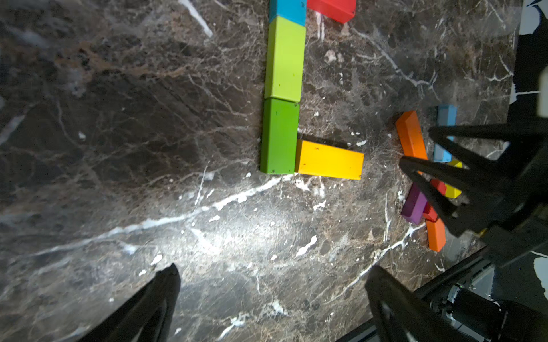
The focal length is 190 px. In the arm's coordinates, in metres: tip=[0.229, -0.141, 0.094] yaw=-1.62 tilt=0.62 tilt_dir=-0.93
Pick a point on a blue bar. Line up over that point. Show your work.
Blue bar: at (448, 109)
Where the gripper would land: (223, 220)
Gap right in the picture ≈ 0.359 m
Gap up in the picture ≈ 0.115 m
Picture right, in the arm's axes = (cos(yaw), sin(yaw)) = (cos(-1.62), sin(-1.62)) = (-0.049, -0.999)
Picture up, in the arm's axes = (-sin(yaw), cos(yaw)) = (0.999, -0.049)
Move = gap right * picture right + gap up * picture up = 0.359 * (-0.049, -0.999) + 0.115 * (0.999, -0.049) = (0.097, -0.364) m
Target = tip + move = (0.229, -0.141) + (0.097, -0.364) = (0.326, -0.505) m
Distance to move = sqrt(0.097^2 + (-0.364)^2) = 0.377 m
Lined up before moving (within 0.02 m)? 0.377 >= 0.02, so no
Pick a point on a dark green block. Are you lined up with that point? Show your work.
Dark green block: at (280, 116)
Where the gripper would land: (223, 220)
Gap right in the picture ≈ 0.047 m
Gap up in the picture ≈ 0.083 m
Picture right, in the arm's axes = (cos(yaw), sin(yaw)) = (cos(-1.62), sin(-1.62)) = (-0.049, -0.999)
Picture up, in the arm's axes = (-sin(yaw), cos(yaw)) = (0.999, -0.049)
Move = gap right * picture right + gap up * picture up = 0.047 * (-0.049, -0.999) + 0.083 * (0.999, -0.049) = (0.081, -0.051) m
Target = tip + move = (0.229, -0.141) + (0.081, -0.051) = (0.310, -0.192) m
Distance to move = sqrt(0.081^2 + (-0.051)^2) = 0.096 m
Lined up (within 0.02 m)? 0.096 >= 0.02, so no
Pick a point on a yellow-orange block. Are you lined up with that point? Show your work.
Yellow-orange block: at (324, 160)
Where the gripper would land: (223, 220)
Gap right in the picture ≈ 0.098 m
Gap up in the picture ≈ 0.047 m
Picture right, in the arm's axes = (cos(yaw), sin(yaw)) = (cos(-1.62), sin(-1.62)) = (-0.049, -0.999)
Picture up, in the arm's axes = (-sin(yaw), cos(yaw)) = (0.999, -0.049)
Move = gap right * picture right + gap up * picture up = 0.098 * (-0.049, -0.999) + 0.047 * (0.999, -0.049) = (0.042, -0.100) m
Target = tip + move = (0.229, -0.141) + (0.042, -0.100) = (0.271, -0.241) m
Distance to move = sqrt(0.042^2 + (-0.100)^2) = 0.108 m
Lined up (within 0.02 m)? 0.108 >= 0.02, so no
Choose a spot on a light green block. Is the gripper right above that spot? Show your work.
Light green block: at (286, 32)
Where the gripper would land: (223, 220)
Gap right in the picture ≈ 0.052 m
Gap up in the picture ≈ 0.150 m
Picture right, in the arm's axes = (cos(yaw), sin(yaw)) = (cos(-1.62), sin(-1.62)) = (-0.049, -0.999)
Picture up, in the arm's axes = (-sin(yaw), cos(yaw)) = (0.999, -0.049)
Move = gap right * picture right + gap up * picture up = 0.052 * (-0.049, -0.999) + 0.150 * (0.999, -0.049) = (0.147, -0.059) m
Target = tip + move = (0.229, -0.141) + (0.147, -0.059) = (0.376, -0.200) m
Distance to move = sqrt(0.147^2 + (-0.059)^2) = 0.158 m
Lined up (within 0.02 m)? 0.158 >= 0.02, so no
